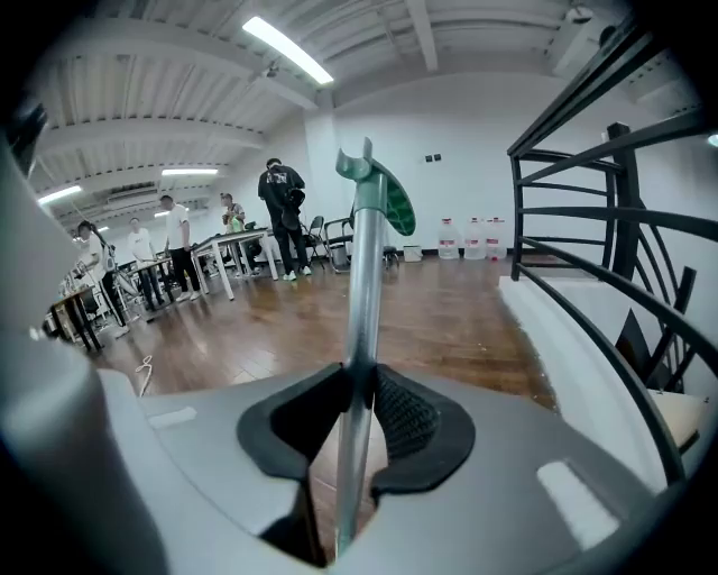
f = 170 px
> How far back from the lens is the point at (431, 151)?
approx. 1.81 metres
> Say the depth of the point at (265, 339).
approx. 0.91 metres
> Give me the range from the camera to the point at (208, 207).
approx. 4.37 metres
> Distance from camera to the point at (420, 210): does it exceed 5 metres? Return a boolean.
false
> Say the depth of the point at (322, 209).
approx. 2.64 metres
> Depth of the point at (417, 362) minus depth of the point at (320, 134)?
approx. -1.50 metres
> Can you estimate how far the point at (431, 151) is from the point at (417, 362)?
approx. 2.47 metres
